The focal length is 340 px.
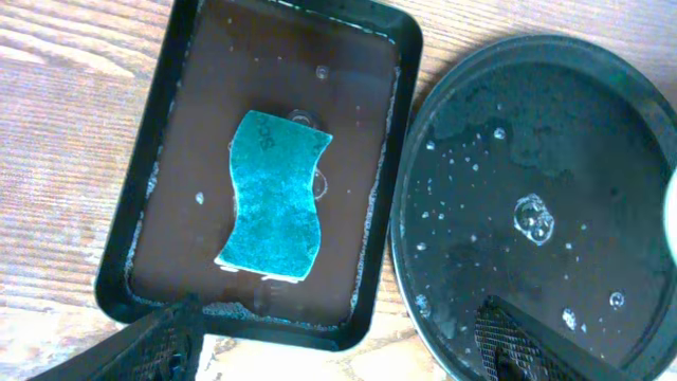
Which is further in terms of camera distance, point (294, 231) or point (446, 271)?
point (446, 271)

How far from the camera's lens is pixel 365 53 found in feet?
0.985

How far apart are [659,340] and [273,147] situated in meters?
0.428

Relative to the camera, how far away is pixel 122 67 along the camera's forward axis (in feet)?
0.862

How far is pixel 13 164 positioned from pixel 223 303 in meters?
0.179

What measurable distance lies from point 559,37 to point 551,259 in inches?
8.54

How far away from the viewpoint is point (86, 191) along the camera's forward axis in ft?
0.826

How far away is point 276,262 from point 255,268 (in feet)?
0.051

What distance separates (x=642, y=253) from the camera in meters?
0.356

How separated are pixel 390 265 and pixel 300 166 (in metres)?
0.118

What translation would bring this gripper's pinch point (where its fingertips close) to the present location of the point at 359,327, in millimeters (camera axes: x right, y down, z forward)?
(15, 72, 173)

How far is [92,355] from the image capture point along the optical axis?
0.060 meters

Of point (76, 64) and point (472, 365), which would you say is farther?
point (472, 365)

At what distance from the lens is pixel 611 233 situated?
34.8 cm

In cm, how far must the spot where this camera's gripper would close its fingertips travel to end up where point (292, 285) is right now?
18.8

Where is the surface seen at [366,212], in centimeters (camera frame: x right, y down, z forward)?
(2.1, 1.7, 29.2)

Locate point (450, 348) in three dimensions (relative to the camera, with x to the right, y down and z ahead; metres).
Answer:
(0.096, 0.138, 0.301)

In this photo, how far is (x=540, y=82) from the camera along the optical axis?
1.111ft

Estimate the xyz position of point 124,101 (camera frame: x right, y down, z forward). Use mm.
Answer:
(-167, -70, 262)

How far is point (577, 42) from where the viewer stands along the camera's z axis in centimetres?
33.7

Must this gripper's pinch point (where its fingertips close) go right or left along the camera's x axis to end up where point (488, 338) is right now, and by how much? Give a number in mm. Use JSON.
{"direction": "right", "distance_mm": 40}

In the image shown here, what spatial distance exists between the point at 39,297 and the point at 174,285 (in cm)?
9.0

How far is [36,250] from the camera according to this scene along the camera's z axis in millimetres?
242

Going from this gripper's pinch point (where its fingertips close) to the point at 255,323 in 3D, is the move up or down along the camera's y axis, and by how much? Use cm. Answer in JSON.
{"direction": "down", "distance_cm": 6.7}
